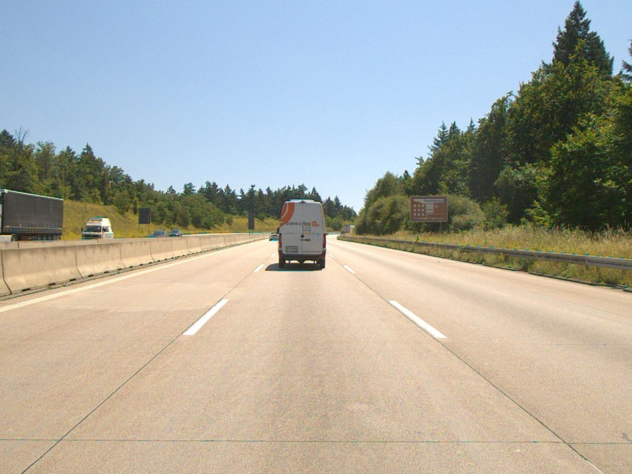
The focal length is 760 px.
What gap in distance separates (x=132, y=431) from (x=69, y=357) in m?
3.56

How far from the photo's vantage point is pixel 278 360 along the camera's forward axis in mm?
8820

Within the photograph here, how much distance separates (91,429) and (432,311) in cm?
955

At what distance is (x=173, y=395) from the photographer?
22.9 ft

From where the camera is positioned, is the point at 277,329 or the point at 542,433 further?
the point at 277,329

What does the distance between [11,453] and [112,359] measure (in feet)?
12.1

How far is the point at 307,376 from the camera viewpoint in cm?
791

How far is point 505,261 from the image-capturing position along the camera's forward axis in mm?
34360

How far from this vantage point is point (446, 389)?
727 centimetres

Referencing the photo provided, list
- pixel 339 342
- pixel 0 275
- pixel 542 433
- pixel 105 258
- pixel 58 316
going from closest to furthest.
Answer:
pixel 542 433 < pixel 339 342 < pixel 58 316 < pixel 0 275 < pixel 105 258

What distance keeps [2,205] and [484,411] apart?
51.9 metres

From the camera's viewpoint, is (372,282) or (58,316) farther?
(372,282)

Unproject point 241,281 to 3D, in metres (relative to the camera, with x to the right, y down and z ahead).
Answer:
(-2.22, 1.25, 22.62)

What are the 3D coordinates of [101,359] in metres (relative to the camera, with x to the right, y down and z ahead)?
(-2.46, 1.34, 8.75)

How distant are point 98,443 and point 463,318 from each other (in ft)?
29.4

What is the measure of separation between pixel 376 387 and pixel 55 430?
301 cm

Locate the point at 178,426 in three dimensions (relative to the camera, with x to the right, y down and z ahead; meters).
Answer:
(-1.06, 1.40, 5.93)

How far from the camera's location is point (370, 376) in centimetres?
790

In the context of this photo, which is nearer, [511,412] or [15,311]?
[511,412]

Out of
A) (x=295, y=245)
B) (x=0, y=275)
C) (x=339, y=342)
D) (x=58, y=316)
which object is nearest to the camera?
(x=339, y=342)

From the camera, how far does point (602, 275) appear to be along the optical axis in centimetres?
2352

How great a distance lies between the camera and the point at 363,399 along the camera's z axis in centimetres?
691

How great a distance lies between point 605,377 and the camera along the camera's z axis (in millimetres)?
7969
